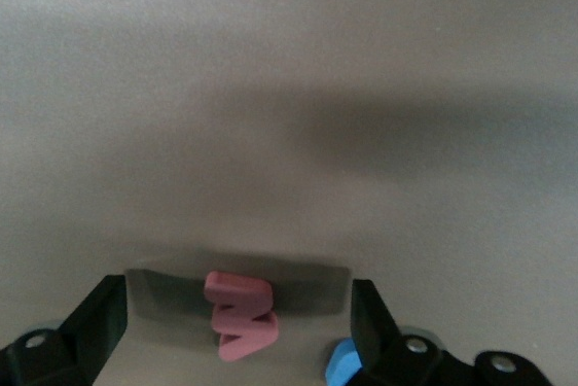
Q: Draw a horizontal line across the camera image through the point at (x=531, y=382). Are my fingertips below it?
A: No.
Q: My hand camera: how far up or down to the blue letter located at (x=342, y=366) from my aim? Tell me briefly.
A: You need 2.1 cm down.
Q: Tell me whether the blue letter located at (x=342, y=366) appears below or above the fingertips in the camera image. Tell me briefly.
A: In the camera image, the blue letter located at (x=342, y=366) is below the fingertips.
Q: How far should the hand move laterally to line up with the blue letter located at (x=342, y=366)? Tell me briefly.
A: Looks like 4.1 cm right.
